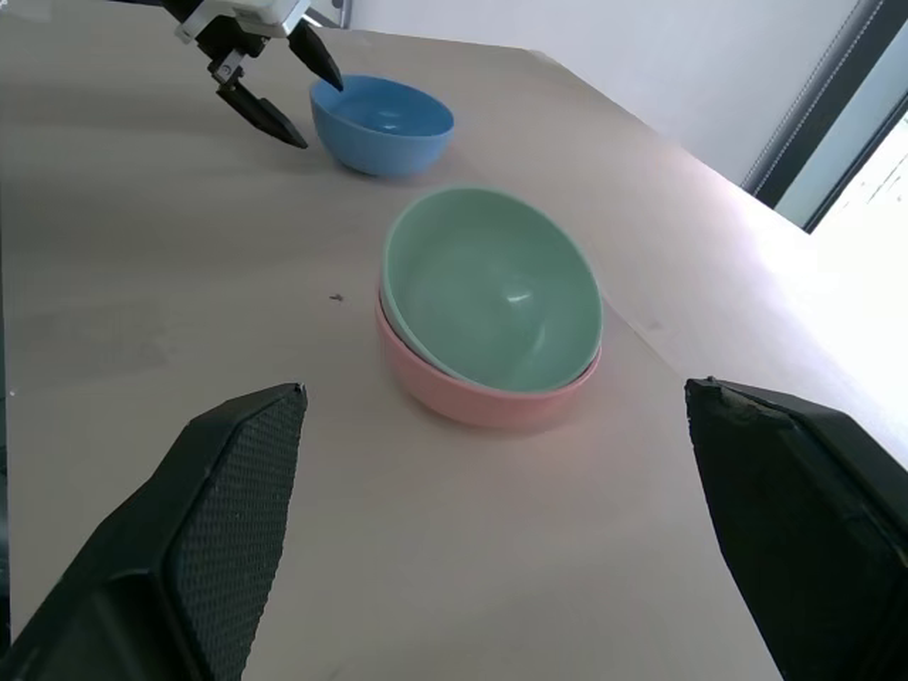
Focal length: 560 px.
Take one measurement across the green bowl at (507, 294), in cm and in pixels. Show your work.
Physical size ≈ 12.8 cm
Edge pixels: (385, 254), (602, 326)
Apparent size = √((602 - 385)² + (326 - 254)²) = 229 px
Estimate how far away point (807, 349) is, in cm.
47.8
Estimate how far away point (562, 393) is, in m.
0.284
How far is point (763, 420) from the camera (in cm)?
7.5
